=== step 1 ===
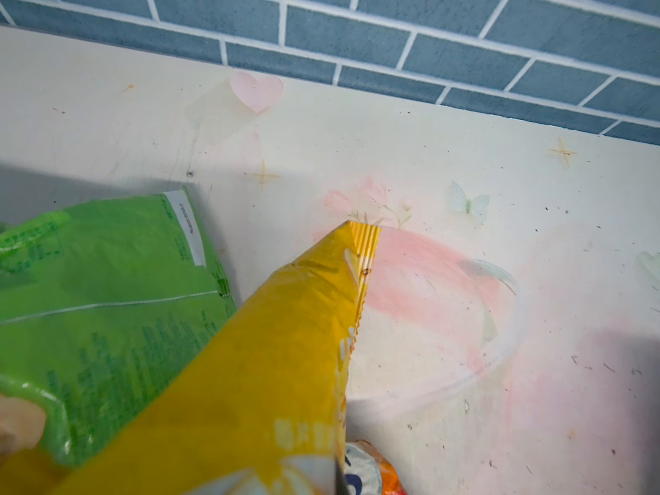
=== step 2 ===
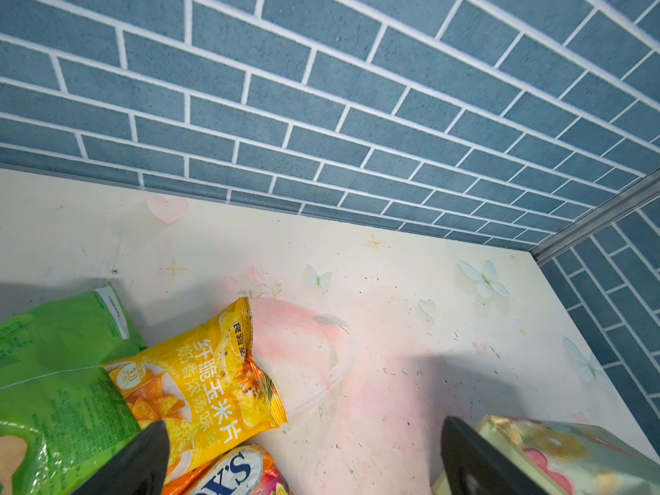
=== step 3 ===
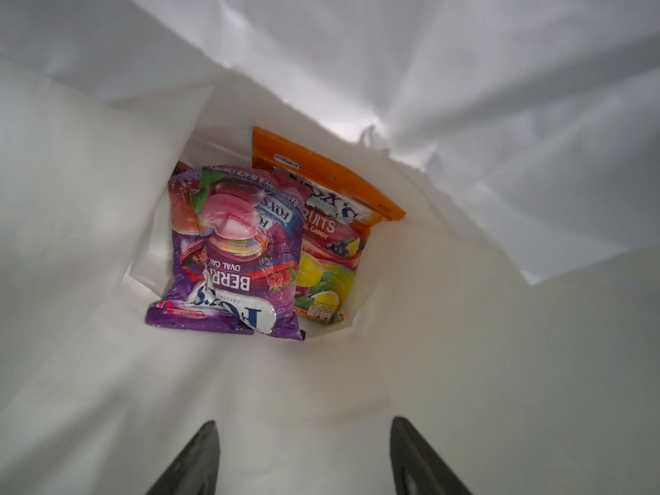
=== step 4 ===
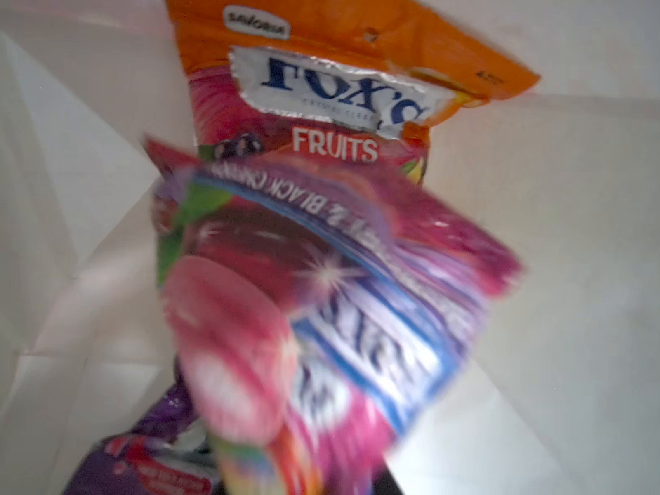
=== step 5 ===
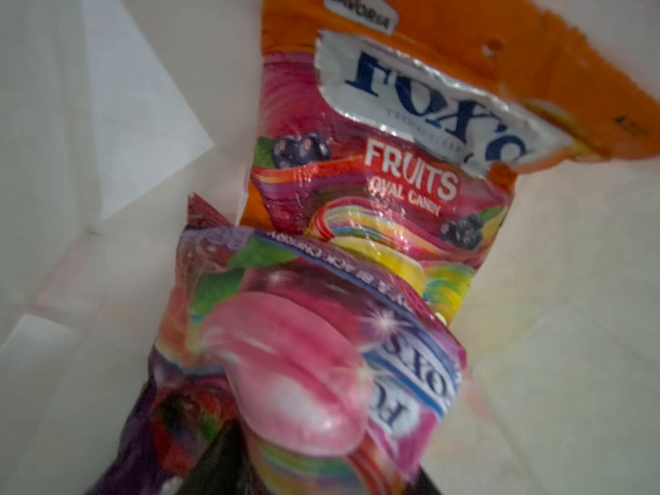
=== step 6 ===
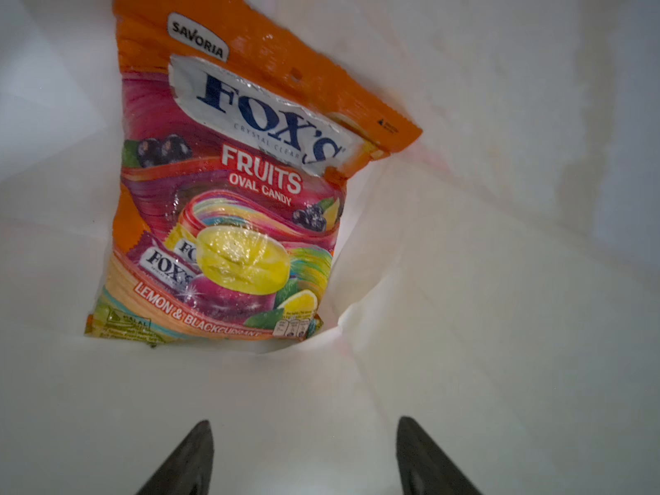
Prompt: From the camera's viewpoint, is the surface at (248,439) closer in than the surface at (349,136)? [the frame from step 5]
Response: yes

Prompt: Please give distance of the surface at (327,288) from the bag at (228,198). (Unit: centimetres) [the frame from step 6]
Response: Around 10.7 cm, point to point.

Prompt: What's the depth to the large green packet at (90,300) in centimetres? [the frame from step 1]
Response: Around 11.1 cm.

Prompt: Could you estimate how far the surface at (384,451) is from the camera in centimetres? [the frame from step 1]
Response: The depth is 18.0 cm.

